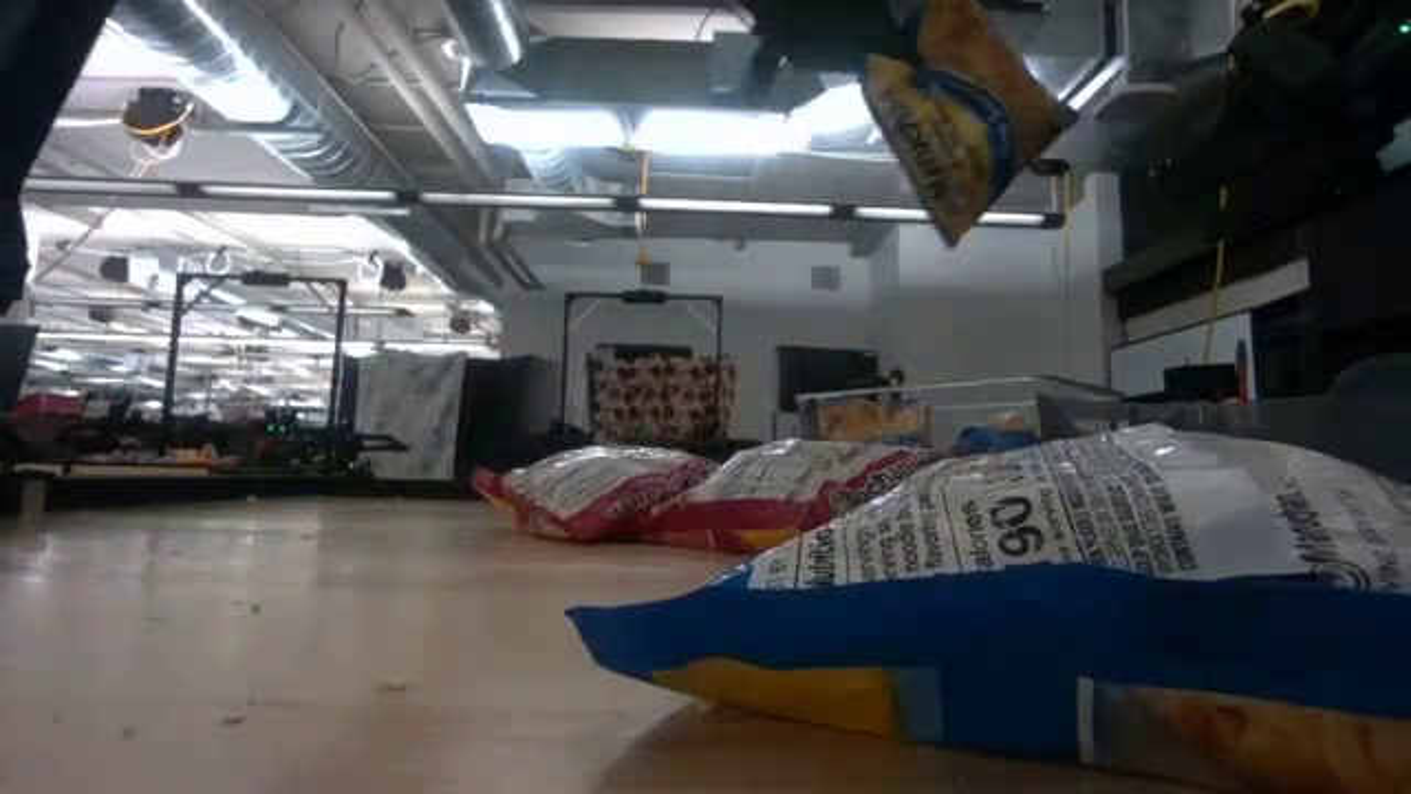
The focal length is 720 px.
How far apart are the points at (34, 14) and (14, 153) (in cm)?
7.4
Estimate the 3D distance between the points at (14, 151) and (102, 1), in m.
0.10
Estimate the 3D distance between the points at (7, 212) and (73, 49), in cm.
9.9
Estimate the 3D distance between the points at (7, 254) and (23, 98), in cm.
8.4
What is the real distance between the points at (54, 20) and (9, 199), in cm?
10.0
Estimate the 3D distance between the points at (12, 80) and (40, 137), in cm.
3.4
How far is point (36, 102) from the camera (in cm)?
39.4
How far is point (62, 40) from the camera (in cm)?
39.6
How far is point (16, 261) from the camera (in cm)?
40.0
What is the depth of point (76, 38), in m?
0.40
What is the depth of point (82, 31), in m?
0.41
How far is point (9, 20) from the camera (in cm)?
37.5
